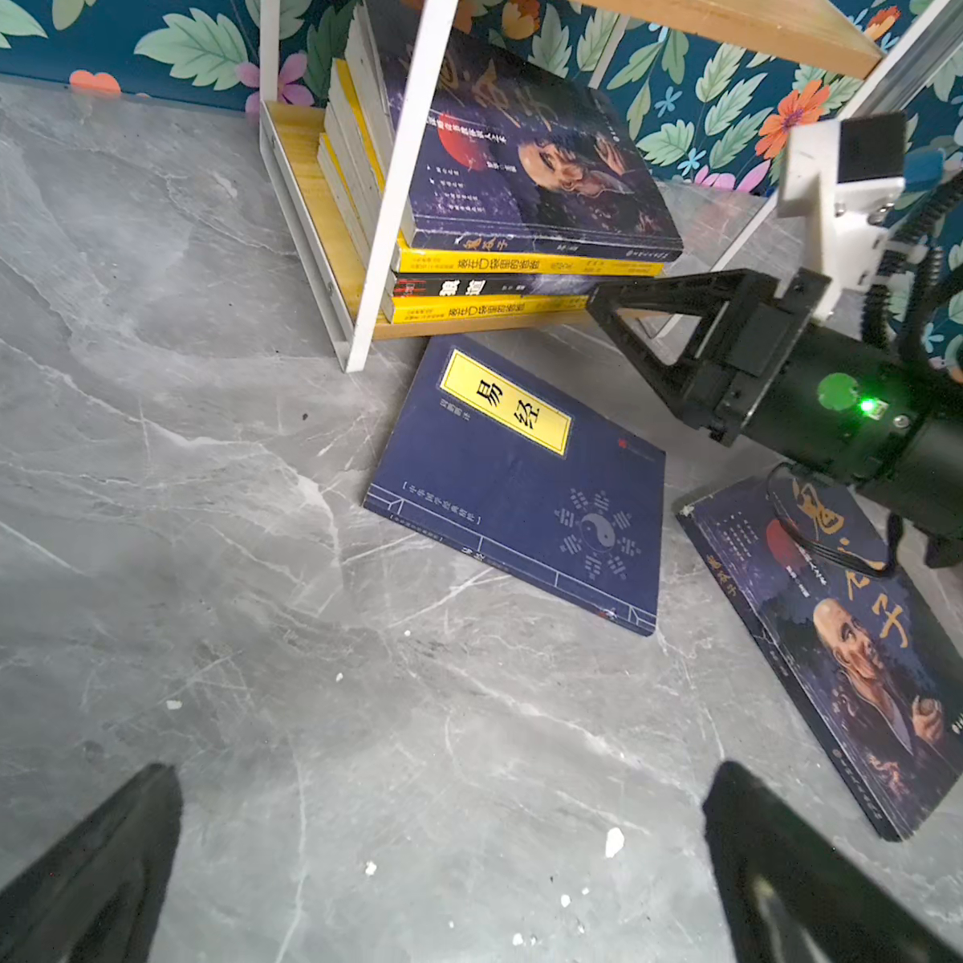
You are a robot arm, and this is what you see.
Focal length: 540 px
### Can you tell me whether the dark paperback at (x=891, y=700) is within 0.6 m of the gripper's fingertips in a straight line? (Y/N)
Y

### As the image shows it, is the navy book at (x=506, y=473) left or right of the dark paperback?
left

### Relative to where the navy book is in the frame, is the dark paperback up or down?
down

